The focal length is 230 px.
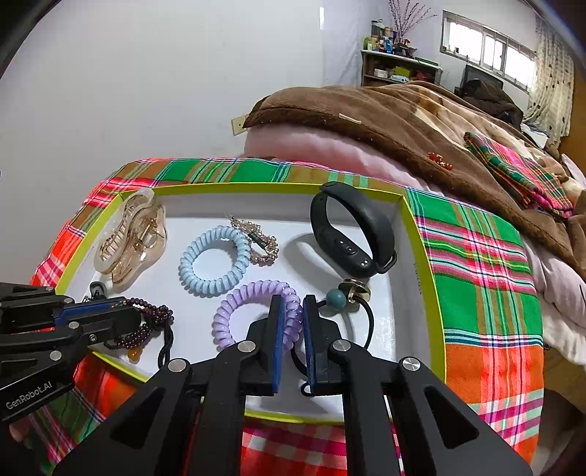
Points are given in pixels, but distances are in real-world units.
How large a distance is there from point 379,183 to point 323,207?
0.10 m

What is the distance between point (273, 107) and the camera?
369 mm

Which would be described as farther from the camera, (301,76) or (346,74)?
(346,74)

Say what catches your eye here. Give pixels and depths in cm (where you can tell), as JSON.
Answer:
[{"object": "plaid cloth", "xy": [483, 274], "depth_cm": 14.2}, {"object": "black wristband", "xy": [351, 231], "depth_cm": 17.6}, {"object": "small gold hair clip", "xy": [256, 237], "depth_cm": 16.3}, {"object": "purple coil hair tie", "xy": [252, 310]}, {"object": "blue coil hair tie", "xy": [212, 260]}, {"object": "teal ball", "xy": [334, 297], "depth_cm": 12.8}]

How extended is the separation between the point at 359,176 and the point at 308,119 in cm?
18.1

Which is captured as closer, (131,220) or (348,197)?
(348,197)

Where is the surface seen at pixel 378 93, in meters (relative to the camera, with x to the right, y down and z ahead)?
(0.215, -0.374, 0.430)

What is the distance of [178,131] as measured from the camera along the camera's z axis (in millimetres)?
786

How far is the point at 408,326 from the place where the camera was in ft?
0.39

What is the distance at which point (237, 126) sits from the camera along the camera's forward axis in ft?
3.33

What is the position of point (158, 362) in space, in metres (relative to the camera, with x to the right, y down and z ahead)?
(-0.083, 0.073, 0.109)

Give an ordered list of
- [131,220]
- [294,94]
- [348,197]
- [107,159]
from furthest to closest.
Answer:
1. [107,159]
2. [294,94]
3. [131,220]
4. [348,197]

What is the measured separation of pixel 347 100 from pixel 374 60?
195.9 centimetres

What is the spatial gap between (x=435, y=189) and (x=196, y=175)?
33.4cm

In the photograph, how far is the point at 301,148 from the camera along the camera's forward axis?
13.53 inches

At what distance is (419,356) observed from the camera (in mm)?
99

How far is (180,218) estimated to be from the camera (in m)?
0.20

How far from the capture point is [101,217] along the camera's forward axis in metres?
0.17
